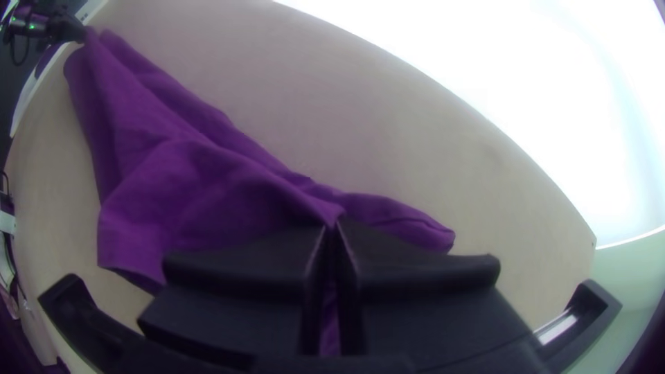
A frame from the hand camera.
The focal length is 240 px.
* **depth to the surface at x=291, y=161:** 194 mm
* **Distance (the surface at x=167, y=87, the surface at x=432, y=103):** 263 mm
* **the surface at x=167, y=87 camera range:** 177 mm
